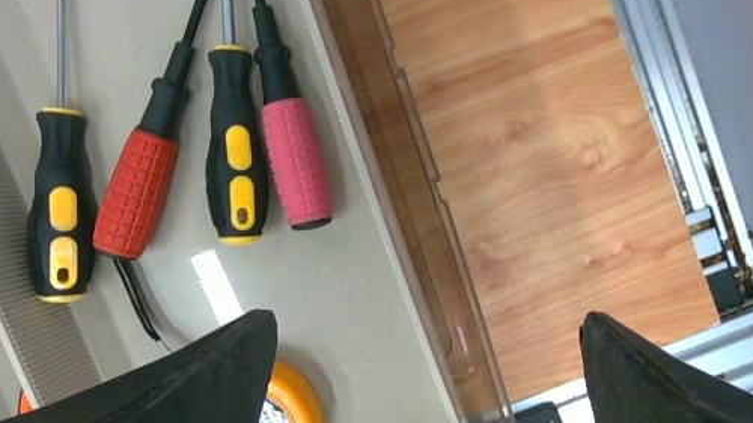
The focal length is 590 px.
Looking at this picture, how long is the pink handle near 294,148? about 0.055m
What would you say the width of the pink handle near 294,148 is? about 0.022m
Need depth of the screwdriver near 62,213 from the camera. about 0.248m
Find the distance between the screwdriver near 62,213 and the pink handle near 294,148. about 0.103m
Checking: how far is the pink handle near 294,148 from my camera right now? about 0.247m
